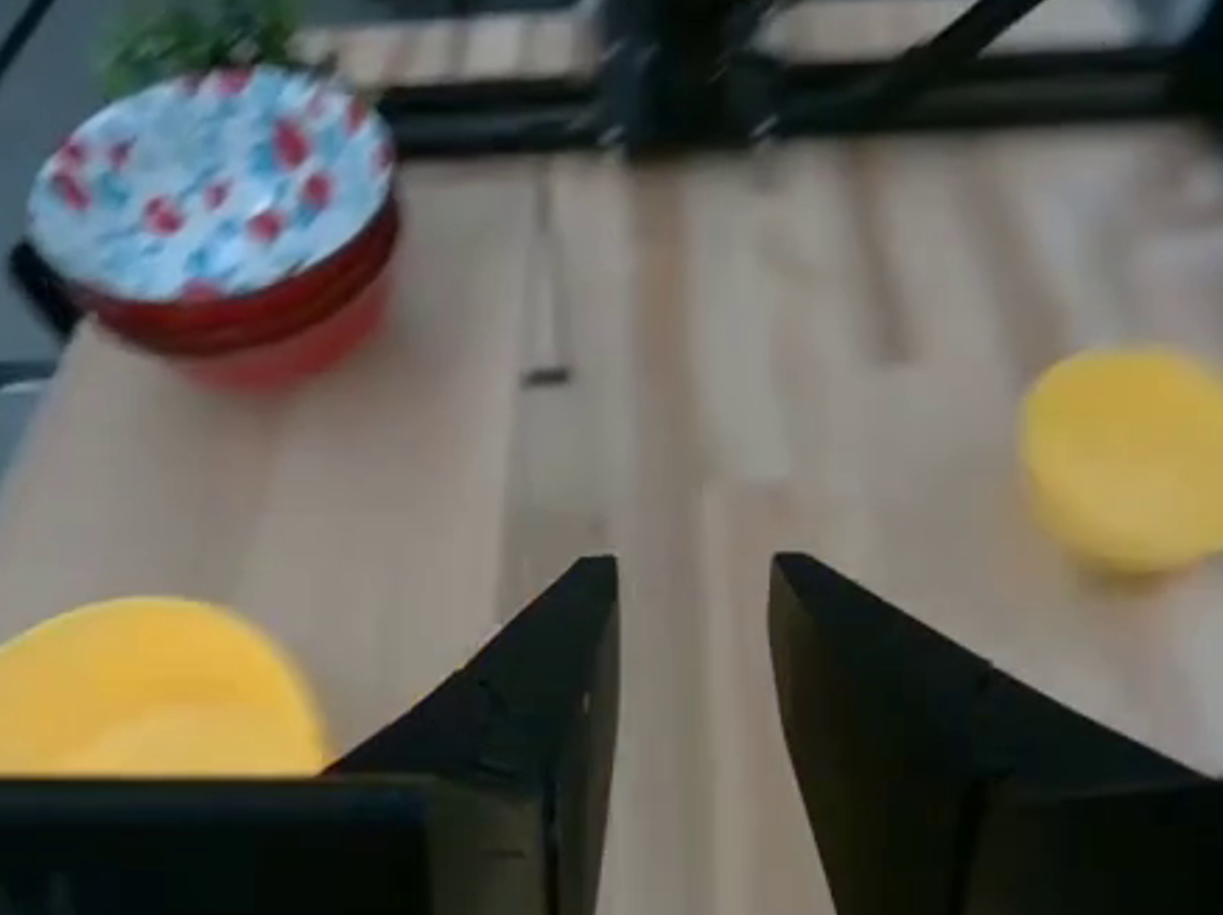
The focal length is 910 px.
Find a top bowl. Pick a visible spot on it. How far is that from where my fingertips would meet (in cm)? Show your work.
Where the fingertips would meet: at (703, 600), depth ≈ 11.0 cm
Top bowl: at (211, 191), depth ≈ 35.3 cm
Ahead = object depth − fingertip depth = 35.3 − 11.0 = 24.3 cm
Right of the fingertips ≈ -17.0 cm
Down from the fingertips ≈ -11.7 cm
Total distance = √(ahead² + right² + down²) = √(24.3² + (-17.0)² + (-11.7)²) = 31.9 cm
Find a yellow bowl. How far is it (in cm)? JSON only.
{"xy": [1157, 451], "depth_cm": 47.8}
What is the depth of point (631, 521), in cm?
48.1
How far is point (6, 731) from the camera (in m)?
0.236
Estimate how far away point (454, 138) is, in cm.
66.6
